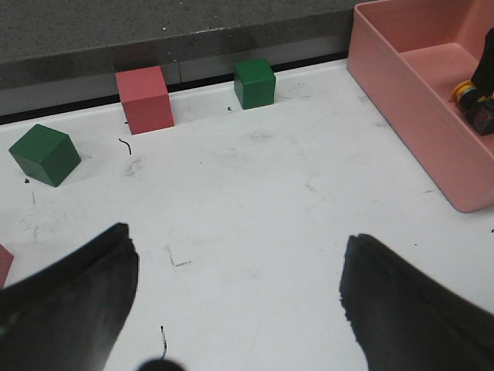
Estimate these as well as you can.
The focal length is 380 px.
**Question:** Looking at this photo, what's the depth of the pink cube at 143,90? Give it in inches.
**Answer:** 18.9 inches

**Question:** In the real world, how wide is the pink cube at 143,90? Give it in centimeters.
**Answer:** 5.6 centimeters

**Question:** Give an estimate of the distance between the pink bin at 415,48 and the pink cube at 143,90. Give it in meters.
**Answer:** 0.453 meters

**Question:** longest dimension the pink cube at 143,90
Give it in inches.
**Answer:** 3.2 inches

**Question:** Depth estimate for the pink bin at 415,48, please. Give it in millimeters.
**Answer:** 637 millimeters

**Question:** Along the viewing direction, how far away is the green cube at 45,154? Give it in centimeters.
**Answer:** 42.8 centimeters

